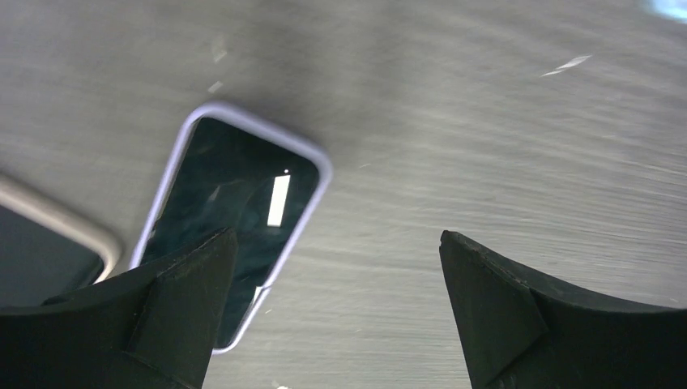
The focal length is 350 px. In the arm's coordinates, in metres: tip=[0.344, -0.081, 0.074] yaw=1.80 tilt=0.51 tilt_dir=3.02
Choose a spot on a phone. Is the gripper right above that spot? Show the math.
Phone: pixel (246, 177)
Where the gripper would land: (320, 195)
Error right in the image ≈ -0.038 m
Error up in the image ≈ 0.013 m
Image right, in the arm's axes = (cos(yaw), sin(yaw)) = (cos(1.80), sin(1.80)) = (-0.227, 0.974)
Image up, in the arm's axes = (-sin(yaw), cos(yaw)) = (-0.974, -0.227)
Move = error right × image right + error up × image up = -0.038 × (-0.227, 0.974) + 0.013 × (-0.974, -0.227) = (-0.004, -0.040) m
Target = tip + move = (0.344, -0.081) + (-0.004, -0.040) = (0.340, -0.121) m
Length of the move = √((-0.004)² + (-0.040)²) = 0.040 m
Lined up (within 0.02 m)? 0.040 ≥ 0.02, so no
